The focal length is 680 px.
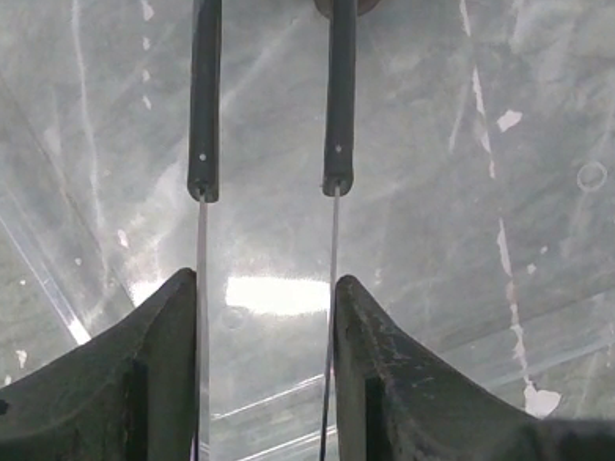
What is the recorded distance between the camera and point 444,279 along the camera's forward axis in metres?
0.262

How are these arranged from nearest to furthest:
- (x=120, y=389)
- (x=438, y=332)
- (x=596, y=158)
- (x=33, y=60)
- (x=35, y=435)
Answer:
(x=35, y=435)
(x=120, y=389)
(x=33, y=60)
(x=596, y=158)
(x=438, y=332)

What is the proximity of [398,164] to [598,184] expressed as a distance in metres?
0.075

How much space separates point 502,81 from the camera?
0.762 ft

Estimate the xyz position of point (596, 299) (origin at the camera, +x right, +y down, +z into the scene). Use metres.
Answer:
(0.113, 0.027, 0.268)

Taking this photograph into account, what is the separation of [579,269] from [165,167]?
0.528 feet

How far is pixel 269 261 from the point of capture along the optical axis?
0.837ft

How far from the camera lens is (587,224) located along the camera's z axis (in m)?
0.255

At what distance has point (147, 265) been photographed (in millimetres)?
253

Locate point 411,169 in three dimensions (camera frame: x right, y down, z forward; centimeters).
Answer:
(3.7, -2.2, 24.3)

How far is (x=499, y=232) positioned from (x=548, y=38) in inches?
2.81

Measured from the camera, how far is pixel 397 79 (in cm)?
23.0

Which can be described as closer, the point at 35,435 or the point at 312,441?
the point at 35,435

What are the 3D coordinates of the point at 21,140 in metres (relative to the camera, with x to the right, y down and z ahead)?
(-0.099, -0.031, 0.232)

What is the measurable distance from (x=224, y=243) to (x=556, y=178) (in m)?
0.123

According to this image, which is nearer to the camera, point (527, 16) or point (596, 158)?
point (527, 16)

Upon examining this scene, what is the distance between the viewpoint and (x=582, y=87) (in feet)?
0.768

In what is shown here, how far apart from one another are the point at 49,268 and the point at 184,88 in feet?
0.282

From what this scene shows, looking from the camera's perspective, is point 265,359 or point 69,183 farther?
point 265,359

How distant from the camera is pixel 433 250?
25.7cm

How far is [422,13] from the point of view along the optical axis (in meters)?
0.221

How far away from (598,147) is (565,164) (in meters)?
0.013

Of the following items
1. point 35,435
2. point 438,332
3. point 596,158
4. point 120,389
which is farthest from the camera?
point 438,332
